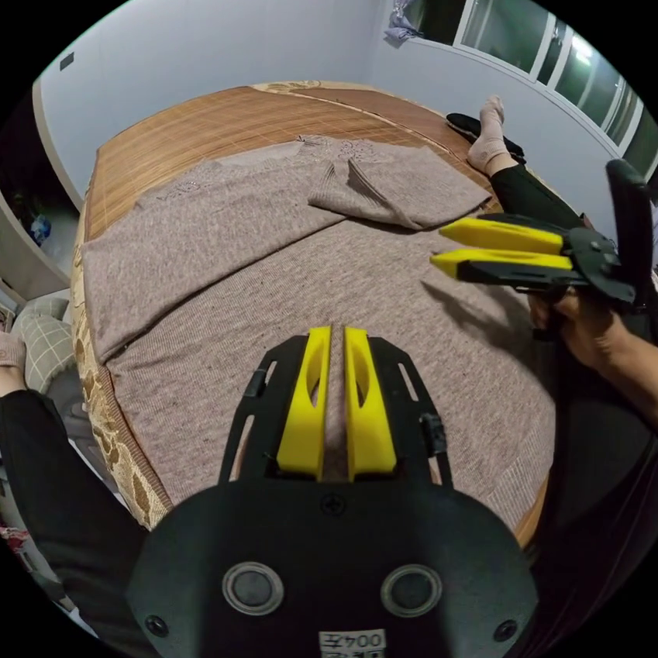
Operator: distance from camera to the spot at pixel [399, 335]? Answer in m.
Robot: Around 0.208 meters
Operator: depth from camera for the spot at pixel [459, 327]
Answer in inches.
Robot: Around 8.7 inches
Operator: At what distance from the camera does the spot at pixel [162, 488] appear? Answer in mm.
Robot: Around 124 millimeters
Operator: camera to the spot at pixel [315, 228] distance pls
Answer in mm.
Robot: Around 248 millimeters
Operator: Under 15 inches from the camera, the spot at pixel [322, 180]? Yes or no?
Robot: Yes
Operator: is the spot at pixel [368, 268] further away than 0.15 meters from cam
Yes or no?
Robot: Yes
